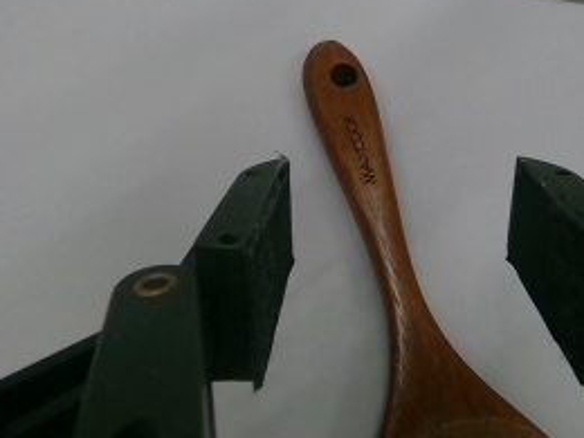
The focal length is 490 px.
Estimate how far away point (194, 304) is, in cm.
6.3
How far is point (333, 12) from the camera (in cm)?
19.6
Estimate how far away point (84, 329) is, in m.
0.146
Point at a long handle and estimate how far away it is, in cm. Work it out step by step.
Pixel: (338, 90)
Edges: (324, 41), (406, 328)
Apparent size = √((406 - 324)² + (328 - 41)²) = 298 px
True size ≈ 10.0 cm
Depth = focal length · true size / apparent size = 490 · 10.0 / 298 = 16.4 cm
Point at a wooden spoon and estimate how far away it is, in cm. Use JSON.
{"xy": [443, 405], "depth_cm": 13.1}
